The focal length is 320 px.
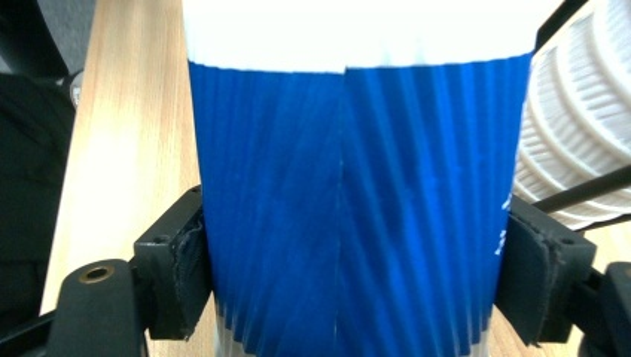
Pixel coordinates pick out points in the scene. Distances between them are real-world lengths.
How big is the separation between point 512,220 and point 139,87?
22.7cm

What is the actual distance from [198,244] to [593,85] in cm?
13.3

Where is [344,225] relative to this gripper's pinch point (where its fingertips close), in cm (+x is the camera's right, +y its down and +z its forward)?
(-0.4, -0.1, -6.3)

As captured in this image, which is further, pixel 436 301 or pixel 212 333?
pixel 212 333

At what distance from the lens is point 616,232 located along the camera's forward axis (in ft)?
0.679

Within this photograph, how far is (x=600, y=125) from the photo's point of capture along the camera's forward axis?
0.350ft

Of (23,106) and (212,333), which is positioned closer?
(212,333)

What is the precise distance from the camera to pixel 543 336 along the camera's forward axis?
0.063 meters

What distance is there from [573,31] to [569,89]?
0.026 meters

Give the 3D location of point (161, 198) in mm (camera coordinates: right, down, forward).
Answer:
(-89, 11, 188)

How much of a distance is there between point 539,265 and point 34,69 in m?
0.561

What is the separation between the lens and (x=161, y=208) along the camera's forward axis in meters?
0.185

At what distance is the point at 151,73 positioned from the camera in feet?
0.720

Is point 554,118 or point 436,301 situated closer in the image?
point 436,301

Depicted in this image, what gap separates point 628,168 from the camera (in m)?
0.104

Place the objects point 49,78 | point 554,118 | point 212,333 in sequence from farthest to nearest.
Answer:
point 49,78 > point 212,333 > point 554,118

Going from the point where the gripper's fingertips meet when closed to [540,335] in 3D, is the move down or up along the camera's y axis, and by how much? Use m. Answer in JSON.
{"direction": "down", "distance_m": 0.022}

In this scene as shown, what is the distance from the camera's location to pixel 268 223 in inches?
2.08

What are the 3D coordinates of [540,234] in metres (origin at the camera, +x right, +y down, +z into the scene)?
(0.043, 0.011, 0.061)

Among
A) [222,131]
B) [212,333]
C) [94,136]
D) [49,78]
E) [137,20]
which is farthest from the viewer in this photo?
[49,78]

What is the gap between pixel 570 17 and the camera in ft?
0.403

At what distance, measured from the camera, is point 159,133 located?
203 millimetres

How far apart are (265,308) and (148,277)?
2.5 cm

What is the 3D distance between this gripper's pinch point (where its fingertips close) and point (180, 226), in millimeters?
57

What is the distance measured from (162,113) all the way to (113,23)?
8.9 cm

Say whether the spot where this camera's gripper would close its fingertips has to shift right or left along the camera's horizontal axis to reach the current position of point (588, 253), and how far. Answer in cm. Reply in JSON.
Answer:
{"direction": "right", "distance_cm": 3.9}

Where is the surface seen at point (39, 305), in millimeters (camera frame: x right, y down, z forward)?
(-180, 83, 210)
